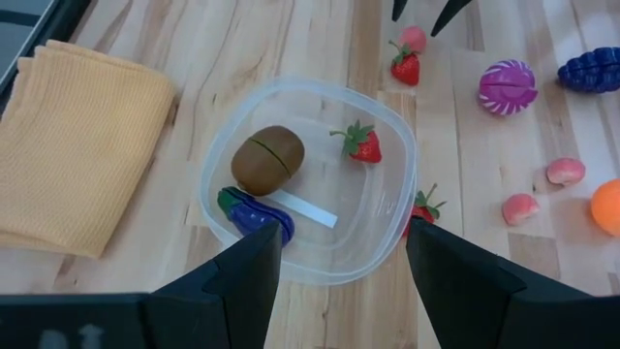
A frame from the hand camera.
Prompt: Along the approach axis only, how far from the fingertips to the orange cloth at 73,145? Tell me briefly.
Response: 6.9 in along the approach axis.

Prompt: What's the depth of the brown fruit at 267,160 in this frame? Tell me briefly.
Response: The depth is 10.1 in.

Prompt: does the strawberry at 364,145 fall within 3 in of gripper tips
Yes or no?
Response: No.

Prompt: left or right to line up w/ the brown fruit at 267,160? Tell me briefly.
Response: From what I can see, left.

